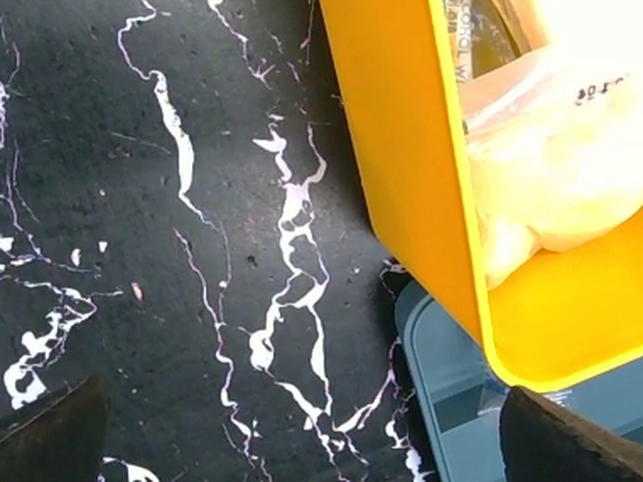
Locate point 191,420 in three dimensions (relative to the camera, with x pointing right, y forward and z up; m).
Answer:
(-0.062, 0.309, -0.086)

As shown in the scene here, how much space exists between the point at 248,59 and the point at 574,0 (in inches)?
4.72

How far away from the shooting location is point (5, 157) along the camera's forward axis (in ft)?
0.836

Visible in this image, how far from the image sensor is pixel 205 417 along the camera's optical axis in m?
0.310

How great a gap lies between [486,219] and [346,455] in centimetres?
17.1

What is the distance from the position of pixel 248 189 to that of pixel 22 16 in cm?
10.5

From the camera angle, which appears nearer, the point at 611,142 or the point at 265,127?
the point at 611,142

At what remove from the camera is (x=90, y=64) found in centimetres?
25.3

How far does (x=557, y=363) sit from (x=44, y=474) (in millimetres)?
152

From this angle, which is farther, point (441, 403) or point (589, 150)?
point (441, 403)

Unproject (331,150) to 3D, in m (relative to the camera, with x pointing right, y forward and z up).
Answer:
(0.004, 0.286, 0.038)

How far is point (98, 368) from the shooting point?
11.39 inches

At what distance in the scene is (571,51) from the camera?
0.174m

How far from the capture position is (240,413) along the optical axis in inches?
12.36

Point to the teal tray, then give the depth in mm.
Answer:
[454,425], 335 mm

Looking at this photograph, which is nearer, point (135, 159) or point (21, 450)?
point (21, 450)

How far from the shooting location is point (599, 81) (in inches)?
7.10

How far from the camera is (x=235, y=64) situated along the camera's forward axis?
26.6 cm
